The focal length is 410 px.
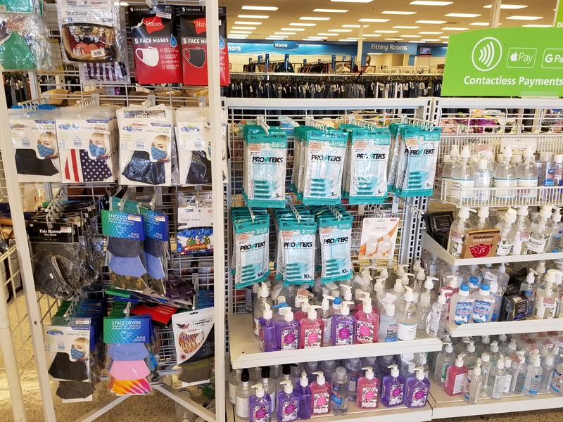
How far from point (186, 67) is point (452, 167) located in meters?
1.27

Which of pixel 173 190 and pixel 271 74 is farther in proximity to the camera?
pixel 271 74

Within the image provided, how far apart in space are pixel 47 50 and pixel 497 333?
2.38 metres

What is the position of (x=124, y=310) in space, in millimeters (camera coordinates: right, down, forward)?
(-706, 447, 1831)

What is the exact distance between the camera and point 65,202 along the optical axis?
1.86 meters

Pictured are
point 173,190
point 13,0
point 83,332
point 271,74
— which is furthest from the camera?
point 271,74

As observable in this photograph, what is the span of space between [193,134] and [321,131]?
52 cm

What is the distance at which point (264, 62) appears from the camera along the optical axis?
973cm

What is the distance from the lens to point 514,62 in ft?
6.20

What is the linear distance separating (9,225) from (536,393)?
9.04 feet

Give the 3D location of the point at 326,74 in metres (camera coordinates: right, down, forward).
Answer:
(0.69, -2.07, 6.17)

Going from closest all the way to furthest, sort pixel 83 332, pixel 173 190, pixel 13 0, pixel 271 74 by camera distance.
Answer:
pixel 13 0 < pixel 83 332 < pixel 173 190 < pixel 271 74

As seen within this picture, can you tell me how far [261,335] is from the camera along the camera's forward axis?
191 centimetres

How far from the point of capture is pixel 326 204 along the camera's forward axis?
70.0 inches

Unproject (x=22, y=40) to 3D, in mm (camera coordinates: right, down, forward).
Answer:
(-973, -640, 1529)

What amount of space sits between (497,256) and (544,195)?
377 mm

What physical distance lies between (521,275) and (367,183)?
1.08m

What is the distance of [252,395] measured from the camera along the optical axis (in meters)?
1.92

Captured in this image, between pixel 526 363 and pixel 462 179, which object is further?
pixel 526 363

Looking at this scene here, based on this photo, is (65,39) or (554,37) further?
(554,37)

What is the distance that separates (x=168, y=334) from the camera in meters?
2.14

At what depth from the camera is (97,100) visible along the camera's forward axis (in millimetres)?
1897

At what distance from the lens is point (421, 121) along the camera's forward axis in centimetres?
193
